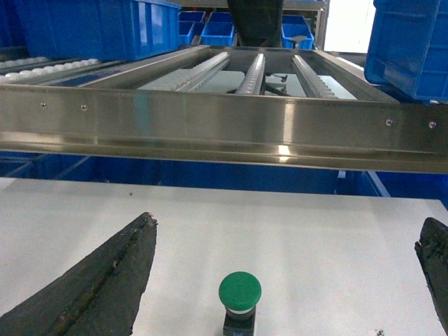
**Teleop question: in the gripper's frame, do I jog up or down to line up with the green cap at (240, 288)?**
Shift down.

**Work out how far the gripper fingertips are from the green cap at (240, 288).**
Close to 7.8 in.

